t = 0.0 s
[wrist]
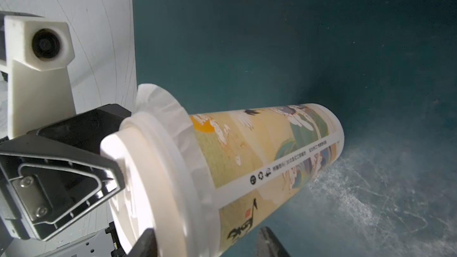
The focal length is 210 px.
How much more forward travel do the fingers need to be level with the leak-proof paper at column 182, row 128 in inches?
Around 1.0 inches
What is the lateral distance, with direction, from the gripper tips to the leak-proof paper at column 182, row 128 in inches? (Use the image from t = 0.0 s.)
Left by 0.3 inches
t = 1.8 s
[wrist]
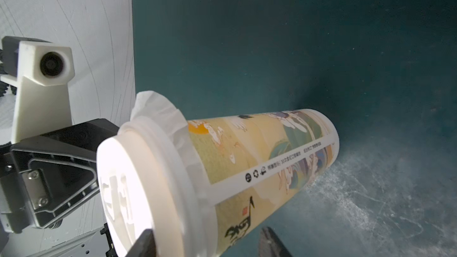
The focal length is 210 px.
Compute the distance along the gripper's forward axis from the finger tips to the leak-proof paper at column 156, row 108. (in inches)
Around 1.4 inches
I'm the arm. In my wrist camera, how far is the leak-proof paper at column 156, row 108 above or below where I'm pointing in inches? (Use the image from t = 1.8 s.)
Up by 1.8 inches
